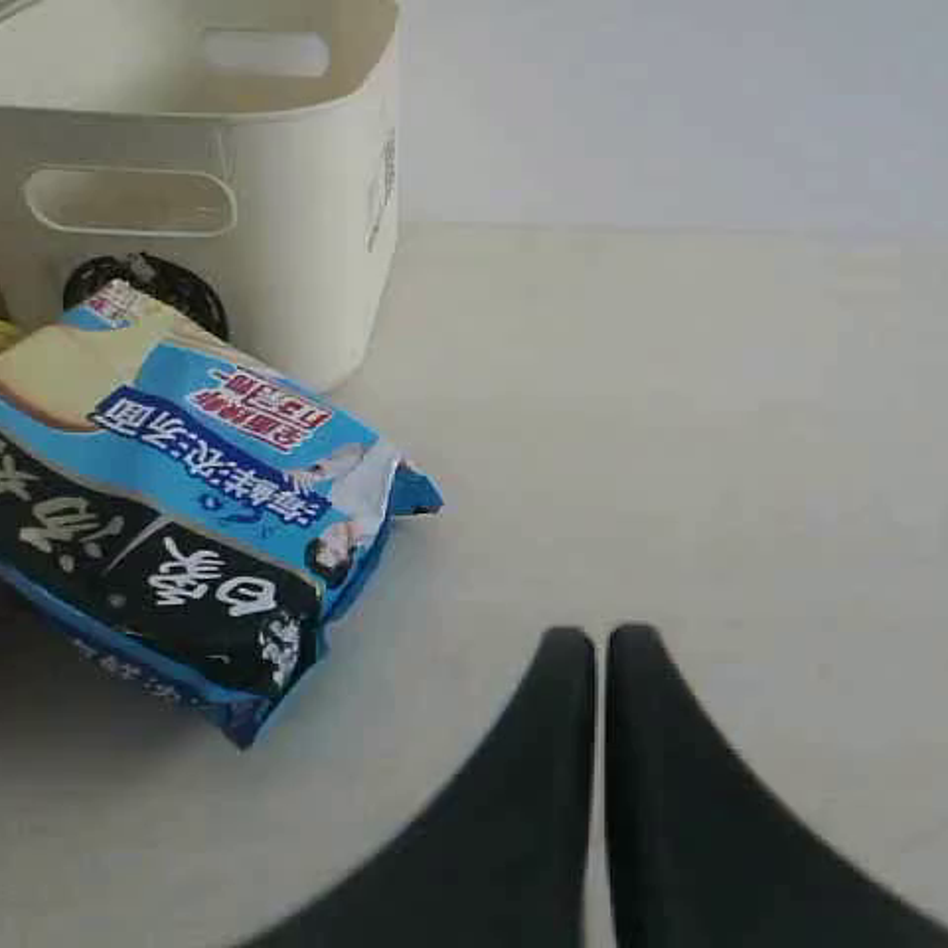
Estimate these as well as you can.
Question: Looking at the gripper, is the circle bin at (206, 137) off to its left or its right?
Answer: Left.

Question: How far does the arm still need to advance before the fingertips are even with the circle bin?
Answer: About 29.4 centimetres.

Question: How far do you have to raise or lower the gripper, in its own frame, to point straight at the circle bin?
Answer: 4.7 centimetres up.

